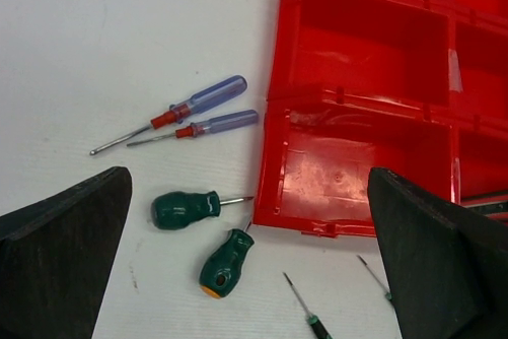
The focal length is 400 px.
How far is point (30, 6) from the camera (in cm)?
37.1
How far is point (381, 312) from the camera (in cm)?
39.6
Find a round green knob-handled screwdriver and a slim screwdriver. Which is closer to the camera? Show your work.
Round green knob-handled screwdriver: at (221, 273), depth ≈ 33.3 cm
Slim screwdriver: at (234, 121), depth ≈ 39.0 cm
Depths: 33.3 < 39.0
Closer: round green knob-handled screwdriver
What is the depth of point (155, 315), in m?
0.339
